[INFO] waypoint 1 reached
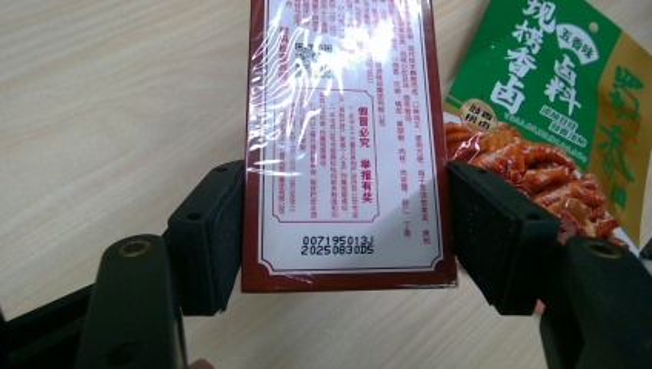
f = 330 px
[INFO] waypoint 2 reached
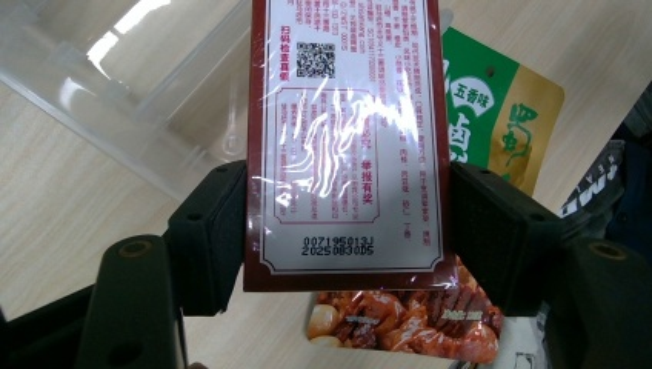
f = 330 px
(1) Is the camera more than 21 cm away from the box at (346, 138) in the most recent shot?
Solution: nope
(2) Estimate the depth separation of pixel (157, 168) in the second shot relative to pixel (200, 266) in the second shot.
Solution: 4.8 cm
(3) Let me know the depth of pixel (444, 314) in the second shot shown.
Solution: 24.6 cm
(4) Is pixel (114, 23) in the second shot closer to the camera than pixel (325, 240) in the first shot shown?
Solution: nope
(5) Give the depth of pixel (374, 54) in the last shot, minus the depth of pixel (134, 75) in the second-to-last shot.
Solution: -8.1 cm
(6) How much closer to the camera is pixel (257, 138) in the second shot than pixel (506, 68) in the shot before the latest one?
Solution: 13.6 cm
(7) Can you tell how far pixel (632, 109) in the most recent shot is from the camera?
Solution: 31.8 cm
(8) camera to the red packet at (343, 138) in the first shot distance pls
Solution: 8.6 cm
